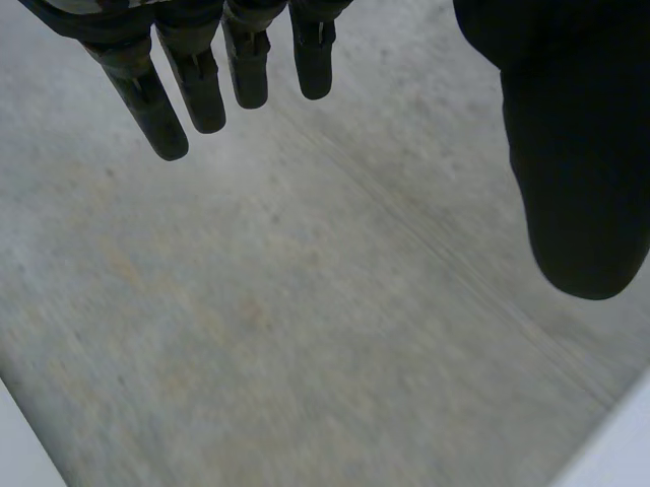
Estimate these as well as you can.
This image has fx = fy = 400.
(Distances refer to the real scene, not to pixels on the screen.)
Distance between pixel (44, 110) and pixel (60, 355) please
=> roughly 42.7 centimetres
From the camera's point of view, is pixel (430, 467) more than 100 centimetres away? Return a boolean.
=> false
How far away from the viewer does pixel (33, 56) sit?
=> roughly 72.2 centimetres
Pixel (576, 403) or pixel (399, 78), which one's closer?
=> pixel (576, 403)
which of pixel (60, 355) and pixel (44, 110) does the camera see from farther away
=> pixel (44, 110)
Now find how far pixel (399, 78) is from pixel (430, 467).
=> roughly 56.2 centimetres
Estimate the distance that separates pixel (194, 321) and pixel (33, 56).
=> roughly 59.5 centimetres
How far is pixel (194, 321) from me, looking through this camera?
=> roughly 56.1 centimetres
